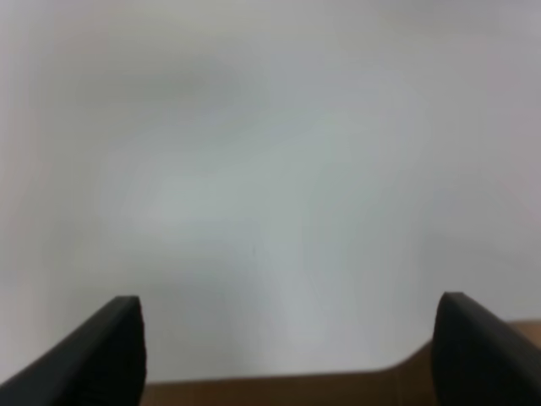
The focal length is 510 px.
**Question:** Is the spot at pixel 186,128 less than 20 inches from the camera? Write 1 for yes and 0 for no.
**Answer:** 1

**Question:** Find the distance between the spot at pixel 430,82 and the camera. In inches, please.
**Answer:** Somewhere near 14.8 inches.

**Question:** How far back from the lens is the spot at pixel 267,99 in inches?
**Answer:** That's 14.6 inches.

**Question:** I want to know how far the spot at pixel 71,313 is from the camera. In inches, please.
**Answer:** Its depth is about 12.6 inches.

**Question:** Depth of the spot at pixel 111,135 from the viewer in inches?
**Answer:** About 14.2 inches.

